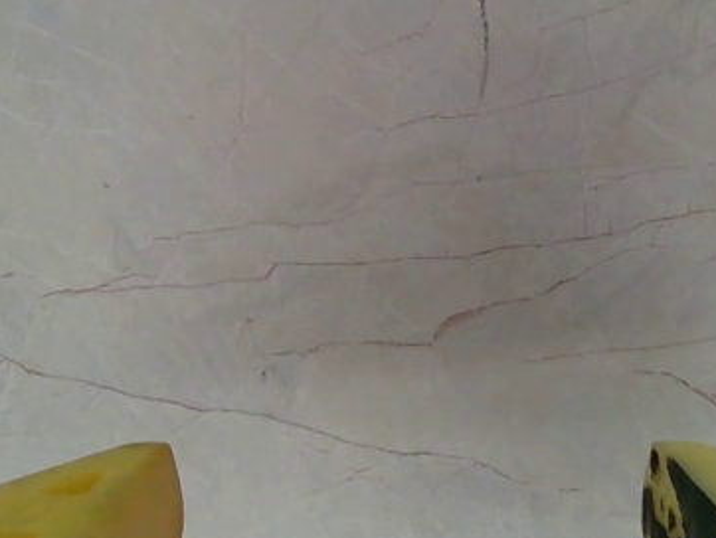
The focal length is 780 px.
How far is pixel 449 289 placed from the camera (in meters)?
0.148

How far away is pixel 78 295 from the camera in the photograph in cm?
16.4

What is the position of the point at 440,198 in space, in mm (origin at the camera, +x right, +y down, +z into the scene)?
(16, -14, 148)

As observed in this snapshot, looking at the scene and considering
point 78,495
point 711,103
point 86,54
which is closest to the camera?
point 78,495

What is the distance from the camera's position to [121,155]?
16.1 centimetres

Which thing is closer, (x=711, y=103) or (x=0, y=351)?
(x=711, y=103)

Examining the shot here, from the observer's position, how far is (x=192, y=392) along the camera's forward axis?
6.27 inches

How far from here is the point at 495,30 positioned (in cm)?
14.5

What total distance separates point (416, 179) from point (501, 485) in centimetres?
5.9

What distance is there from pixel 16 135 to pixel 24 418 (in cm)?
5.9

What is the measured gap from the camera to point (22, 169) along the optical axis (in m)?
0.166

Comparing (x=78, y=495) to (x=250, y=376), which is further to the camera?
(x=250, y=376)

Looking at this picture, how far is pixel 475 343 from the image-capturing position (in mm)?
148

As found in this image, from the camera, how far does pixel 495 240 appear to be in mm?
146

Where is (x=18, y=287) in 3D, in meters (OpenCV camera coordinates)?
(-0.071, 0.004, 0.167)

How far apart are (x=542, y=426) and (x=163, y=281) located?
79mm

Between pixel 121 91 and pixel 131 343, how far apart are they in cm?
5.2

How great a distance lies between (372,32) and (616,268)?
0.065 m

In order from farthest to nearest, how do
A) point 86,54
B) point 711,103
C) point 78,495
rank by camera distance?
point 86,54 → point 711,103 → point 78,495

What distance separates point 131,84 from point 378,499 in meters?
0.097

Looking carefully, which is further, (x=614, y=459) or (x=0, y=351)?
(x=0, y=351)

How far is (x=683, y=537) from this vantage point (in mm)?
82

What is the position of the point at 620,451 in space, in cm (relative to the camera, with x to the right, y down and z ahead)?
(4.8, 3.3, 14.3)
